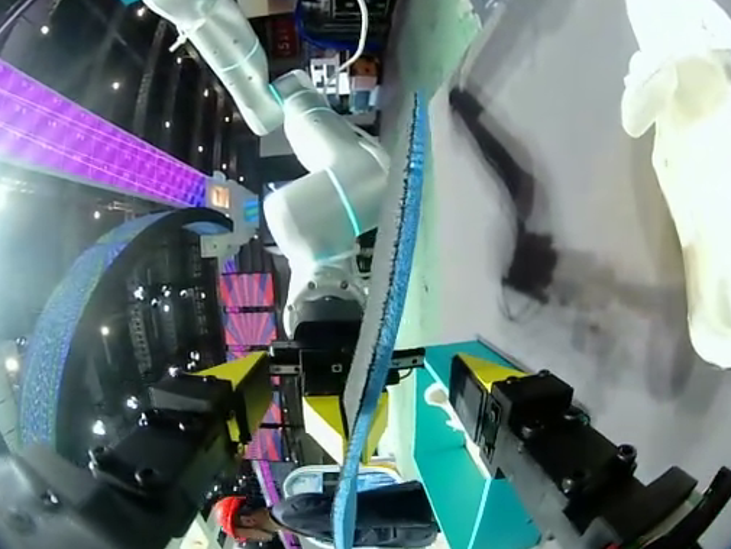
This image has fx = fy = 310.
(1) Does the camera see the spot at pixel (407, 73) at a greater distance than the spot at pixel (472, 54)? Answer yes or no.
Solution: yes
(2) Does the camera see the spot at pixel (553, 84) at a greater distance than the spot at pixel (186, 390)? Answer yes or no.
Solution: yes
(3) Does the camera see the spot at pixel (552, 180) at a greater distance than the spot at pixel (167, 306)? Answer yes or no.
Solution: no
